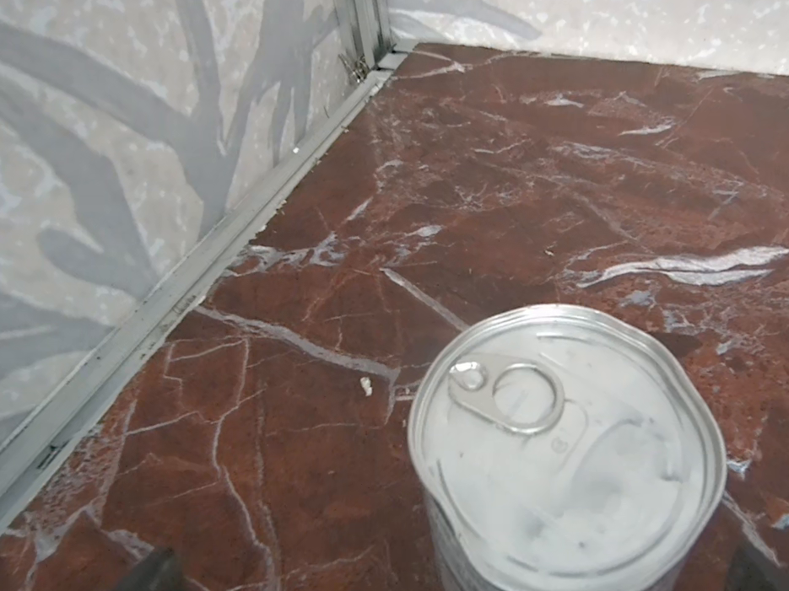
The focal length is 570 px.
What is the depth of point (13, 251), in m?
0.271
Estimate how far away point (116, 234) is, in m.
0.320
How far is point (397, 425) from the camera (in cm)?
21.6
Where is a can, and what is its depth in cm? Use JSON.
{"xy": [565, 436], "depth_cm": 14.4}
